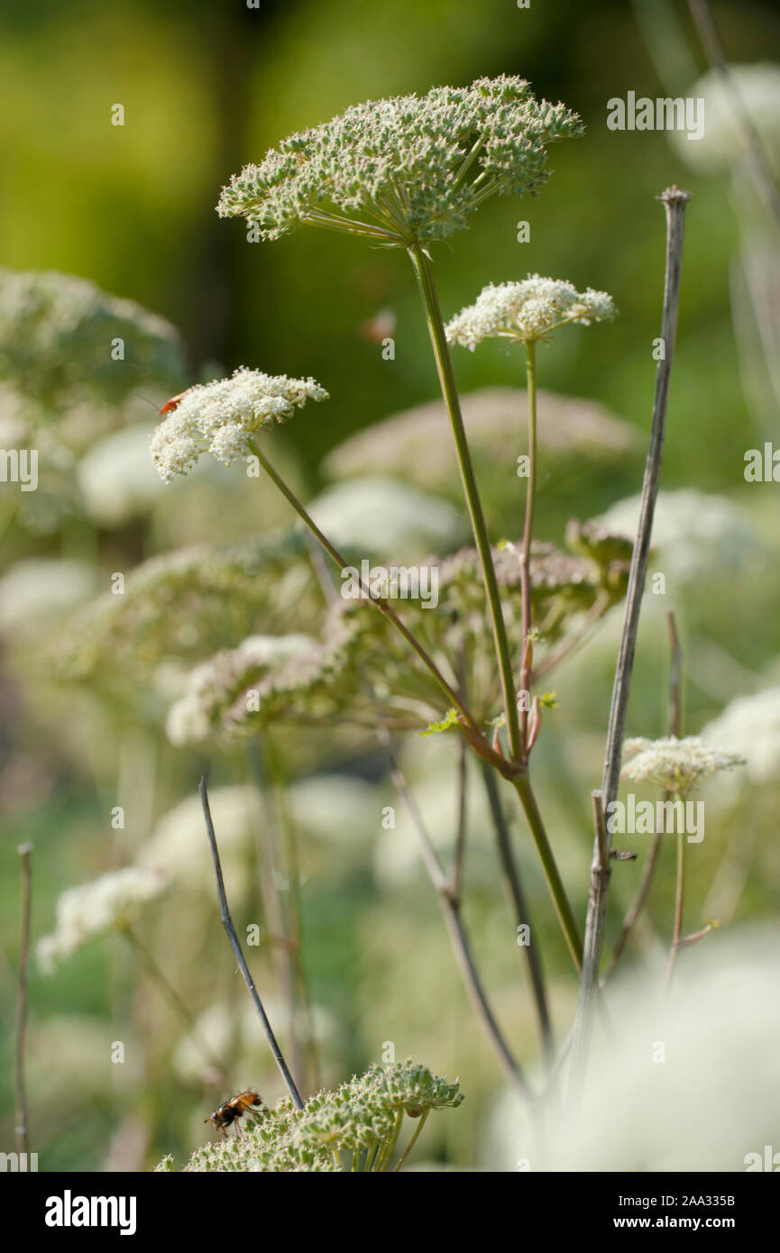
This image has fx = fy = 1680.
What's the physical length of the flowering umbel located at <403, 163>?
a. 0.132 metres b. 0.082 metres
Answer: b. 0.082 metres
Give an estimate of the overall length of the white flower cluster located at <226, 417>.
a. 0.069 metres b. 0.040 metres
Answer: b. 0.040 metres
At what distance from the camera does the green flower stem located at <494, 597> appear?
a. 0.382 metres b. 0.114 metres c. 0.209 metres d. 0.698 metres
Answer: a. 0.382 metres
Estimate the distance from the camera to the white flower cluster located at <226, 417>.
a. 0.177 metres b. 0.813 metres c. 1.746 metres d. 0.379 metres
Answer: d. 0.379 metres
